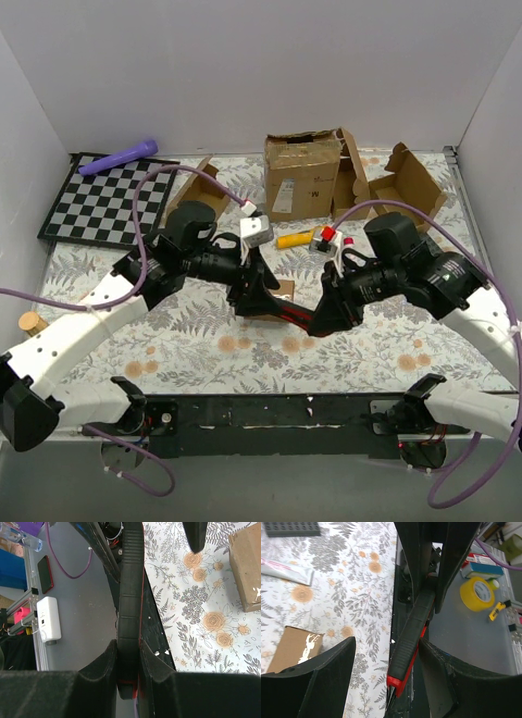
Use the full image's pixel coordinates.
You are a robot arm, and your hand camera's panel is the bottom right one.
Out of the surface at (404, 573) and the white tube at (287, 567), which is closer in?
white tube at (287, 567)
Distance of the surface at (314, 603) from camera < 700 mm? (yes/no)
yes
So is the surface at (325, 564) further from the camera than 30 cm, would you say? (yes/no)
yes
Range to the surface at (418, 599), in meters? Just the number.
0.158
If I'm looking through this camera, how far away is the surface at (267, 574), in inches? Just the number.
14.3
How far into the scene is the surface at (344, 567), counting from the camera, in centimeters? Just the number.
44.9
